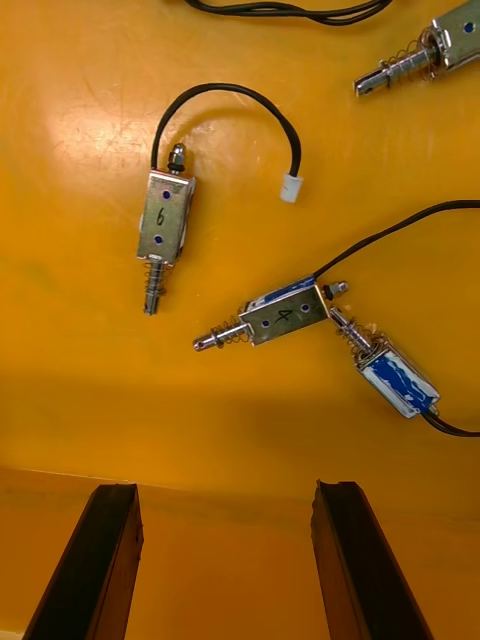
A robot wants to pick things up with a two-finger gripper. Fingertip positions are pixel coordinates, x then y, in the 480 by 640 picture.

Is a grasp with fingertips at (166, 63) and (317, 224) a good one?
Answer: Yes

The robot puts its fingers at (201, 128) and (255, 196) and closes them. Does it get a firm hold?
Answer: No

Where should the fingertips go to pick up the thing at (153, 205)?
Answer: [[117, 291], [298, 116]]

